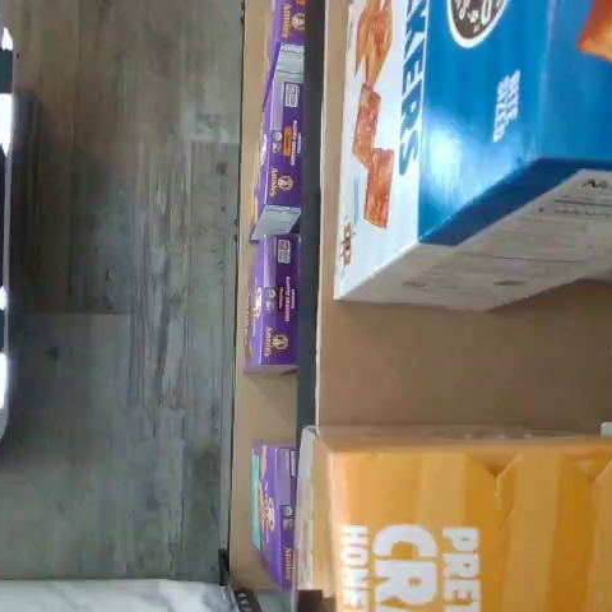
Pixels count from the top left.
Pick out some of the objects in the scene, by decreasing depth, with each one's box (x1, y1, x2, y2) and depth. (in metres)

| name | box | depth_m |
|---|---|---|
| purple box | [264, 0, 306, 99] | 0.845 |
| purple box | [250, 78, 303, 241] | 0.818 |
| purple box | [251, 442, 297, 590] | 0.803 |
| purple box | [245, 235, 300, 374] | 0.799 |

